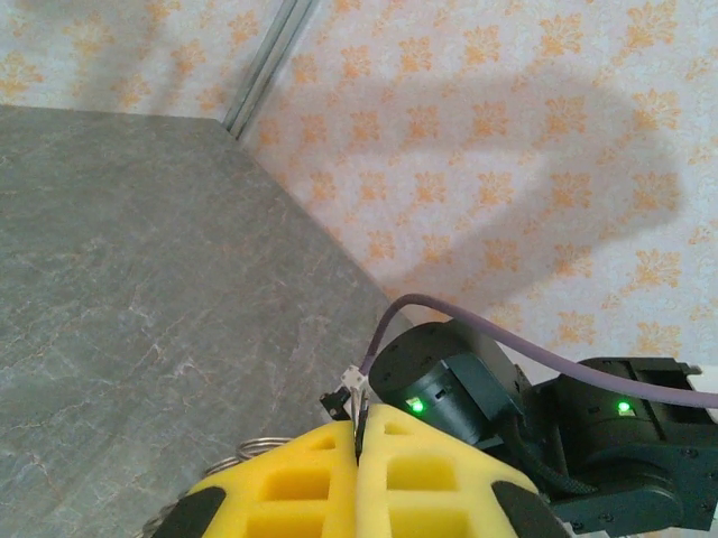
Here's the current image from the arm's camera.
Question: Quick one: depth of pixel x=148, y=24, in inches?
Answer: 21.3 inches.

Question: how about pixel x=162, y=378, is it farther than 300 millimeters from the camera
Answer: Yes

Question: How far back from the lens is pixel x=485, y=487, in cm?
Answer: Approximately 6.2 centimeters.

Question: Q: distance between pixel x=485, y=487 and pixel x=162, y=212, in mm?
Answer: Estimated: 525 millimeters.

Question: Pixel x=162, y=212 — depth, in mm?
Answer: Maybe 516 millimeters.

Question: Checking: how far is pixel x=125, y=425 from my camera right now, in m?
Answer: 0.330 meters.

